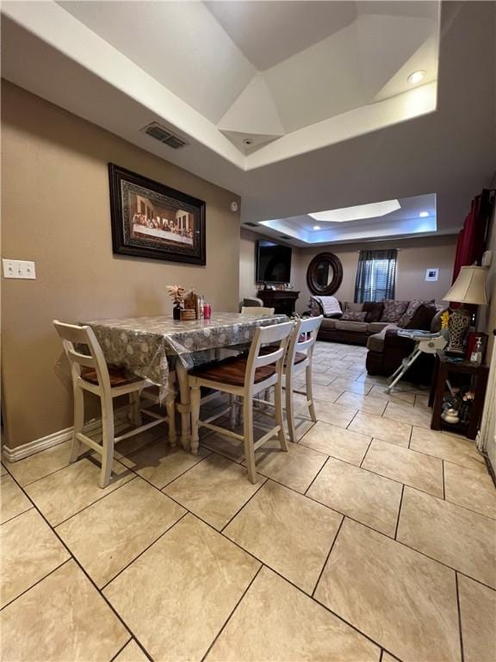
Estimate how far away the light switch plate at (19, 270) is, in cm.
154.4
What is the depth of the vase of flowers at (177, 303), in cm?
194.2
